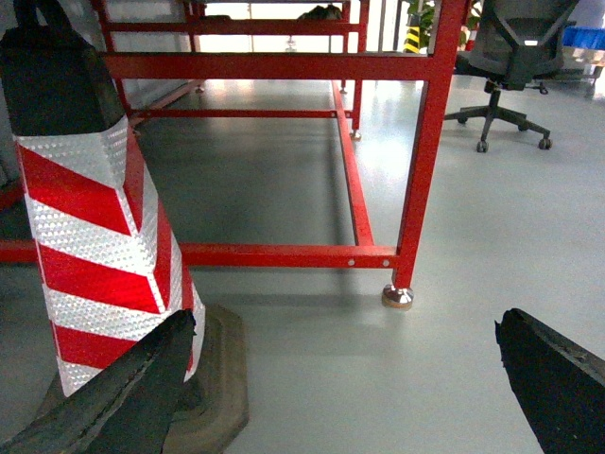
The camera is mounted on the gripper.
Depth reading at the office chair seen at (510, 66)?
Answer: approx. 182.0 cm
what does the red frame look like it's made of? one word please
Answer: metal
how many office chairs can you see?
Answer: there's one office chair in view.
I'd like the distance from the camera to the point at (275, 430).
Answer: approx. 66.1 cm
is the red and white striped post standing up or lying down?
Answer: standing upright
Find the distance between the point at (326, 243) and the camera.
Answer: approx. 117.2 cm
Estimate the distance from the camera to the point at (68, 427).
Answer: approx. 5.9 cm
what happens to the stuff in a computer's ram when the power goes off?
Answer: it's normally lost, since ram only holds data while it has power.
